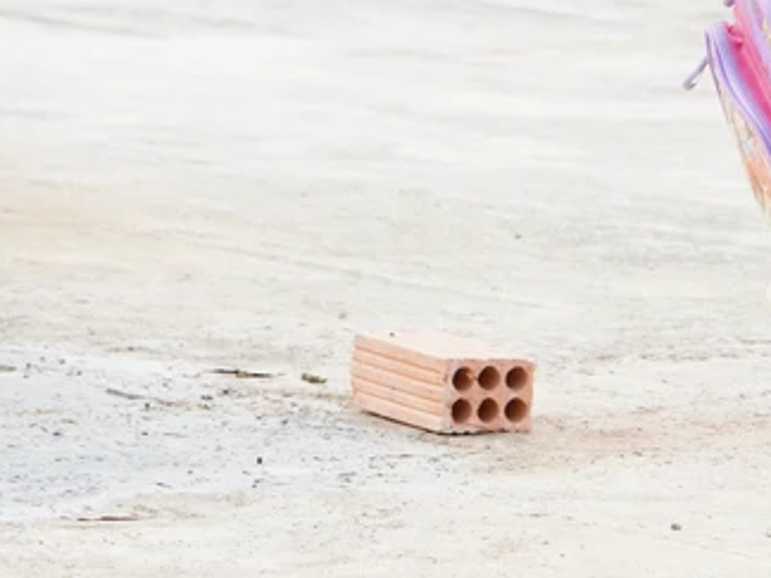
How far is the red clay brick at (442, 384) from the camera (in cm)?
945.0
